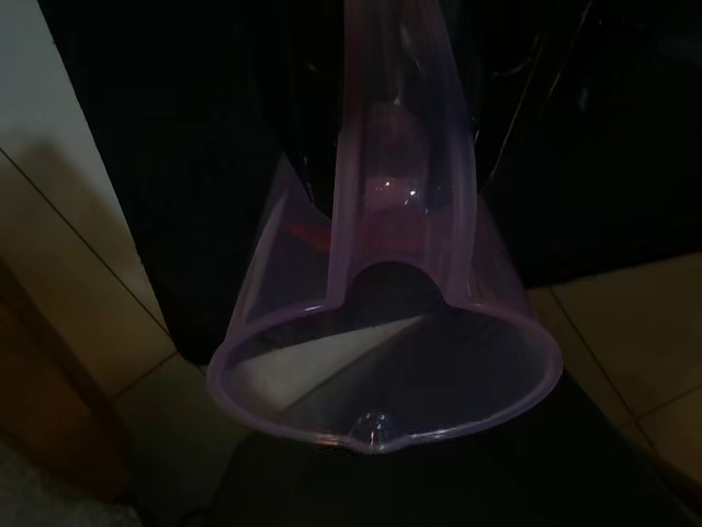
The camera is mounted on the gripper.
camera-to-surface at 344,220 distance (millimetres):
82
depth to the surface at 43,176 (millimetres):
672
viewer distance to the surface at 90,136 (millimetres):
652
